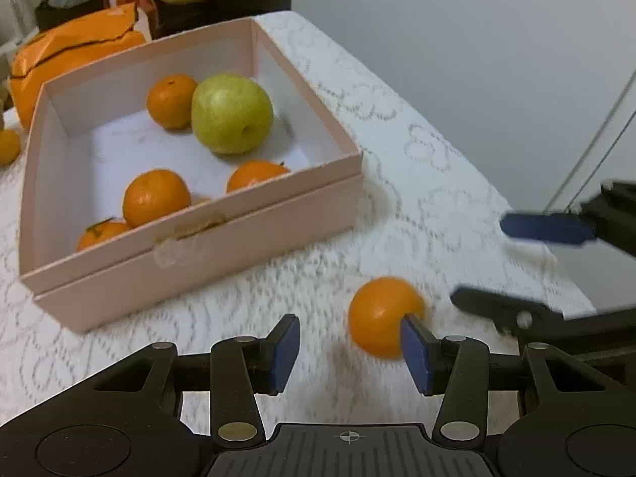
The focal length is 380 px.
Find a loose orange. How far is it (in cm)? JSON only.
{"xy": [384, 315], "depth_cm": 18.0}
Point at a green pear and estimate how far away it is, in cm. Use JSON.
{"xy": [232, 114], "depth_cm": 23.3}
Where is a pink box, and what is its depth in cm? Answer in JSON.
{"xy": [206, 230], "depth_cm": 17.4}
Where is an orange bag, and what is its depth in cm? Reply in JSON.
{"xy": [75, 49], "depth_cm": 24.9}
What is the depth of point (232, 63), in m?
0.31
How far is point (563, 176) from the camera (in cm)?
45.1
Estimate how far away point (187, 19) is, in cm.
131.8
